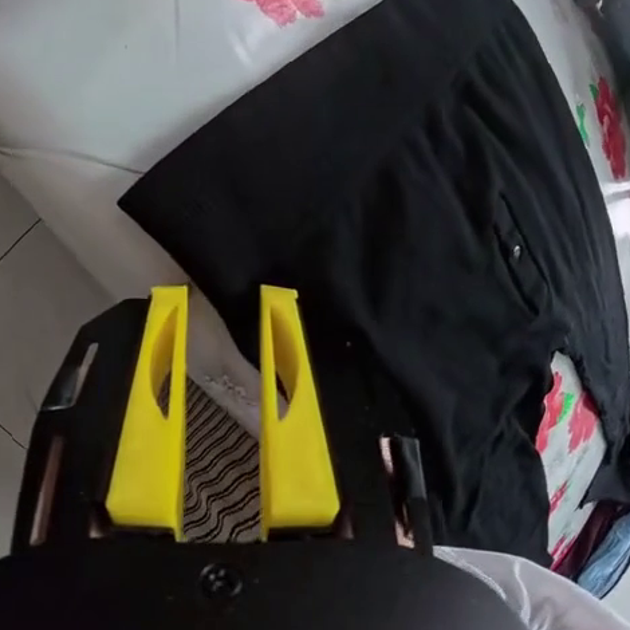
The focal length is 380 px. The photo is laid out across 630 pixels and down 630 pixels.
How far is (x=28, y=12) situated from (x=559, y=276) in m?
0.492

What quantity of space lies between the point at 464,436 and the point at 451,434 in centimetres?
2.9

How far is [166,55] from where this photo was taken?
15.8 centimetres

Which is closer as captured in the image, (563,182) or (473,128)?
(473,128)

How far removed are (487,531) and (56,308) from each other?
3.582 feet

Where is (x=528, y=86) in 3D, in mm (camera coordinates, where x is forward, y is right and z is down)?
(304, 222, -213)

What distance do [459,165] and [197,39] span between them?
0.689 feet

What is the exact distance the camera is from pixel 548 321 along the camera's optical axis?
367 millimetres

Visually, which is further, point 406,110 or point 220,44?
point 406,110

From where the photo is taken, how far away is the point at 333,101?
20.2 cm

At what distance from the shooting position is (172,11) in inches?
6.00

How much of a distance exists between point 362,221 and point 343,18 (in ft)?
0.481

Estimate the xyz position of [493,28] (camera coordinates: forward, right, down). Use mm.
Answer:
(267, 178, -249)

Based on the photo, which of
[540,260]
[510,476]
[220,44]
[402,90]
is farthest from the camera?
[510,476]

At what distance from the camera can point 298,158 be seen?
196 mm

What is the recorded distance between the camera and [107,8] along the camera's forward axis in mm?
135

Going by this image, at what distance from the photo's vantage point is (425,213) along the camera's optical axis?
10.25 inches

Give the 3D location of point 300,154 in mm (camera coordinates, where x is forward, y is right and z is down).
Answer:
(197, -5, -88)

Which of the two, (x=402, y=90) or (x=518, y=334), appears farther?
(x=518, y=334)

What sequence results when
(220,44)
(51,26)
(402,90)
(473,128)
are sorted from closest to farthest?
(51,26), (220,44), (402,90), (473,128)

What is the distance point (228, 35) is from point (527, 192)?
0.289m

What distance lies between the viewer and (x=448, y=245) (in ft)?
0.910

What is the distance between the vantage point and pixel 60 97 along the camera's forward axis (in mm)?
139
